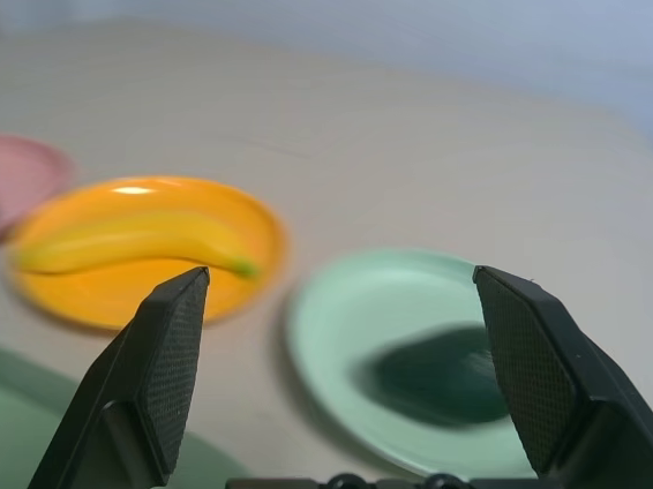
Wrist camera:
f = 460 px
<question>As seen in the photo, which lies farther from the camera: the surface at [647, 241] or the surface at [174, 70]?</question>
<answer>the surface at [174, 70]</answer>
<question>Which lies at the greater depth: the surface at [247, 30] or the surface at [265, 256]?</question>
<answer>the surface at [247, 30]</answer>
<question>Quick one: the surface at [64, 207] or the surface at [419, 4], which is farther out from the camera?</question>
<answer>the surface at [419, 4]</answer>
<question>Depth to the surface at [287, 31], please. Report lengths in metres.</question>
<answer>approx. 0.884 m</answer>
